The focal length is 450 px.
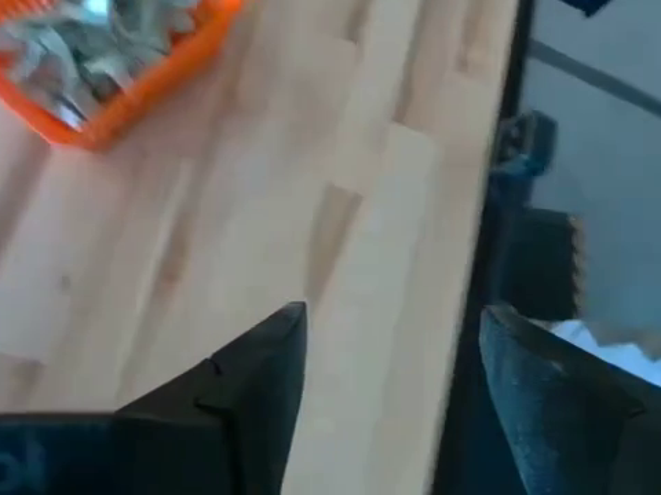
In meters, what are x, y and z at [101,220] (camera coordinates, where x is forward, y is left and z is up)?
(0.307, 0.152, 0.018)

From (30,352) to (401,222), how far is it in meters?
0.265

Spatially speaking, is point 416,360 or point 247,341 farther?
point 416,360

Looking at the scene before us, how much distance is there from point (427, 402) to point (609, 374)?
0.283 m

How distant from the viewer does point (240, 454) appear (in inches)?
2.54

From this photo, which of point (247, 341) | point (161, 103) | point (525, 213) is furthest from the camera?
point (525, 213)

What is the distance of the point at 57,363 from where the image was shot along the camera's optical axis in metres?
0.286

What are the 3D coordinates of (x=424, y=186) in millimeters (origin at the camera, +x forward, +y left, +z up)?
(366, -79, 51)

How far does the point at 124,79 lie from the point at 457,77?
269 mm

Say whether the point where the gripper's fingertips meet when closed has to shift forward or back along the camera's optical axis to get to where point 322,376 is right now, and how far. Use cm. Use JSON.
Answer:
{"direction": "forward", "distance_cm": 21.1}

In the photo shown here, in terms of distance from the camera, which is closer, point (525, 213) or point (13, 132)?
point (13, 132)

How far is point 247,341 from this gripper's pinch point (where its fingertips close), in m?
0.040

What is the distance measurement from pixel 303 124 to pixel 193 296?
0.505 feet

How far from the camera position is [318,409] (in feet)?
1.035

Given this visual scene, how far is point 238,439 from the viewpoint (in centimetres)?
6.4

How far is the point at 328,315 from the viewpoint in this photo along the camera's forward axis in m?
0.329

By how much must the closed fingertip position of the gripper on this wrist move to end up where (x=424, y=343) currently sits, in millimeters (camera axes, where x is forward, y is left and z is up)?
(233, -56, -54)

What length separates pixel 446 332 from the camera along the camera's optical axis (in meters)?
0.347

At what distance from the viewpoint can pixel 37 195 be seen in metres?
0.301

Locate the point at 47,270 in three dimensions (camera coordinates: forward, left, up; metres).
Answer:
(0.294, 0.180, -0.015)

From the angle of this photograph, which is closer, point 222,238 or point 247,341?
point 247,341

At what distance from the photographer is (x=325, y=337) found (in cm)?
32.5

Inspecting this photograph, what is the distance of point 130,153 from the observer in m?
0.318

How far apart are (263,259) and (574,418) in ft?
0.893

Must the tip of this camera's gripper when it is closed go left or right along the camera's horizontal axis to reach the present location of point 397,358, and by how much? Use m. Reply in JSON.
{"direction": "right", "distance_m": 0.034}

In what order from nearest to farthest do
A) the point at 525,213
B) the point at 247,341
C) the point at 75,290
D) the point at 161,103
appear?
the point at 247,341
the point at 75,290
the point at 161,103
the point at 525,213

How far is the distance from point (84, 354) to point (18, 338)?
0.038m
